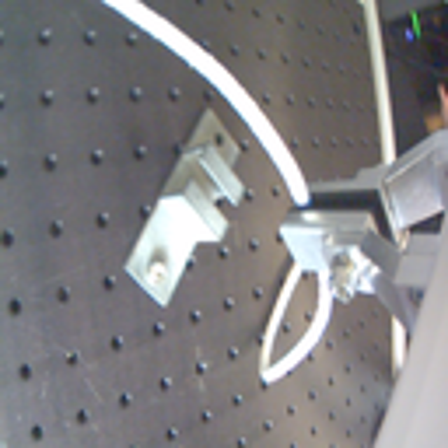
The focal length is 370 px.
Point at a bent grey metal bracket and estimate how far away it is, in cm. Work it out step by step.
Position in the image: (187, 215)
Edges: (163, 197), (226, 228)
Size in pixels = sqrt((226 - 163)^2 + (228 - 197)^2) = 70 px
True size: about 3.6 cm
Depth = focal length * true size / size in pixels = 370 * 3.6 / 70 = 19.0 cm
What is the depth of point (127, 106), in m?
0.20
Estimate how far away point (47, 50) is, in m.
0.17
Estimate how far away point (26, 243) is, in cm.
16.1
